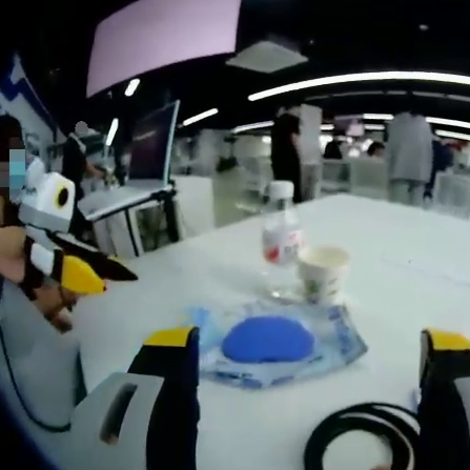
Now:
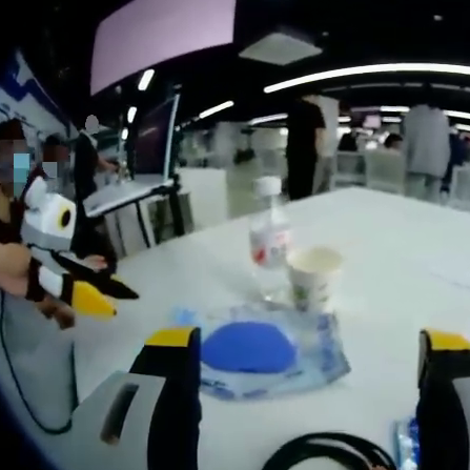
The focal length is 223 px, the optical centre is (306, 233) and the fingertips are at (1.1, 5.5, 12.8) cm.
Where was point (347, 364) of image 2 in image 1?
[364, 345]
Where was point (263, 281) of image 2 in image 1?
[272, 278]
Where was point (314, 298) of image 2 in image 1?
[325, 291]
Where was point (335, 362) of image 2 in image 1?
[352, 345]
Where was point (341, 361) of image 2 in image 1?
[358, 343]
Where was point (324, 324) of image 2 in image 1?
[335, 314]
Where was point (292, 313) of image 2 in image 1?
[304, 306]
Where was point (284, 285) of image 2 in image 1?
[292, 282]
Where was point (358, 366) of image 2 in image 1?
[373, 347]
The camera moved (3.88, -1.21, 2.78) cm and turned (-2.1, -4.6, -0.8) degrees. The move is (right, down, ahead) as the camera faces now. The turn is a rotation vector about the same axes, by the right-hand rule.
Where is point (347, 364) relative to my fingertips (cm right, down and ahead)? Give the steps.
Same point in image 1: (364, 345)
Lens distortion: large, but it mostly cancels out here
Without the rotation = (364, 345) rotated by (2.1, 4.6, 0.8) degrees = (381, 338)
Disparity in x = 381 - 347 = 34 px
Pixels from centre = 381 - 306 = 75 px
Depth = (focal length * move right - pixels from centre * move ahead) / disparity = (223 * 3.88 - 75 * 2.78) / 34 = (865.24 - 208.5) / 34 = 656.74 / 34 = 19.3 cm
Right of the camera: about 4.1 cm
Down from the camera: about 13.1 cm
Offset = (right, down, depth) - fingertips = (4.1, 13.1, 19.3) - (1.1, 5.5, 12.8) = (3.0, 7.6, 6.5) cm
Is that point where the fingertips would close? no
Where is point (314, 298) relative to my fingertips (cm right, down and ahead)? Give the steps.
Same point in image 1: (325, 291)
Lens distortion: small
Without the rotation = (325, 291) rotated by (2.1, 4.6, 0.8) degrees = (342, 283)
Disparity in x = 342 - 314 = 28 px
Pixels from centre = 342 - 306 = 36 px
Depth = (focal length * move right - pixels from centre * move ahead) / disparity = (223 * 3.88 - 36 * 2.78) / 28 = (865.24 - 100.08) / 28 = 765.16 / 28 = 27.3 cm
Right of the camera: about 1.1 cm
Down from the camera: about 8.2 cm
Offset = (right, down, depth) - fingertips = (1.1, 8.2, 27.3) - (1.1, 5.5, 12.8) = (0.0, 2.7, 14.5) cm
Is that point where the fingertips would close? no
